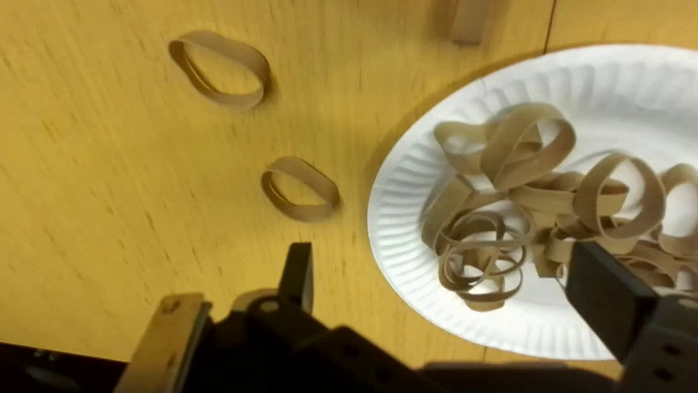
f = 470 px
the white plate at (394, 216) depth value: 27.9cm
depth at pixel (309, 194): 29.8cm
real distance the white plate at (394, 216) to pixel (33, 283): 38.5cm
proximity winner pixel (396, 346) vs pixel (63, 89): pixel (63, 89)
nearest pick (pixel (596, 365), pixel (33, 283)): pixel (596, 365)
